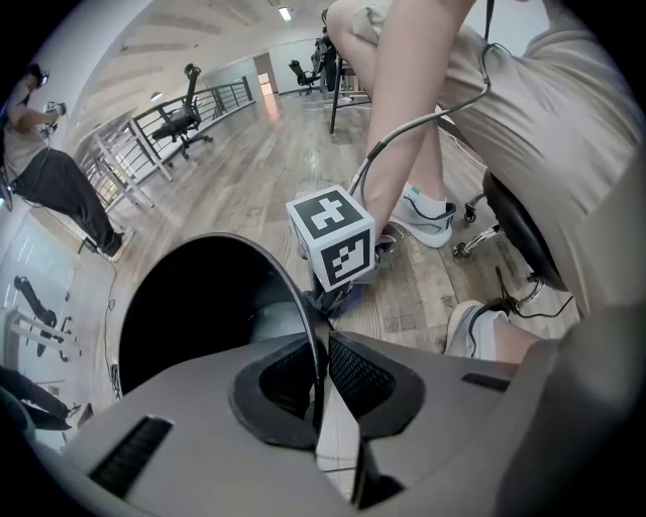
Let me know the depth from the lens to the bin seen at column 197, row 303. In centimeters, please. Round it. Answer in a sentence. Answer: The camera sees the bin seen at column 197, row 303 at a depth of 16 centimeters.
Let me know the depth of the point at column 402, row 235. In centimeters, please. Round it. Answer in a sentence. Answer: The camera sees the point at column 402, row 235 at a depth of 22 centimeters.
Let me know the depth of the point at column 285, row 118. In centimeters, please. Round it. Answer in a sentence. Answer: The camera sees the point at column 285, row 118 at a depth of 126 centimeters.
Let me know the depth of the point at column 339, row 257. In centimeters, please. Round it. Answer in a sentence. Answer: The camera sees the point at column 339, row 257 at a depth of 14 centimeters.
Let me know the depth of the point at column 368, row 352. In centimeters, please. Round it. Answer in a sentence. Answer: The camera sees the point at column 368, row 352 at a depth of 7 centimeters.
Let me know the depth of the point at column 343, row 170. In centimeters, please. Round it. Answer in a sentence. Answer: The camera sees the point at column 343, row 170 at a depth of 58 centimeters.
